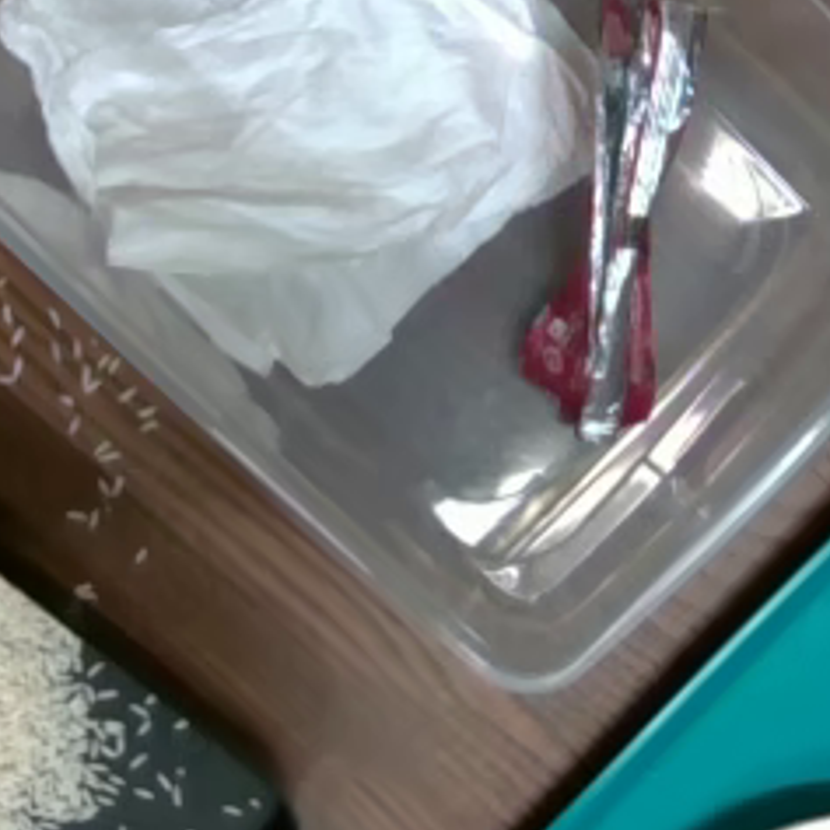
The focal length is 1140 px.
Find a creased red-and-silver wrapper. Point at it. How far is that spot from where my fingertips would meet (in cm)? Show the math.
Where the fingertips would meet: pixel (431, 807), depth ≈ 9.5 cm
Creased red-and-silver wrapper: pixel (586, 358), depth ≈ 33.4 cm
Ahead = object depth - fingertip depth = 33.4 - 9.5 = 23.9 cm
Right of the fingertips ≈ 4.3 cm
Down from the fingertips ≈ -4.7 cm
Total distance = √(ahead² + right² + down²) = √(23.9² + 4.3² + (-4.7)²) = 24.7 cm
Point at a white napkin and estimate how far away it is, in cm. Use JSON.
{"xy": [313, 85], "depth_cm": 32.8}
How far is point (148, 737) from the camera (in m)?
0.367
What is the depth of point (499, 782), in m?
0.378
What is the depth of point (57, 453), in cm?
36.6
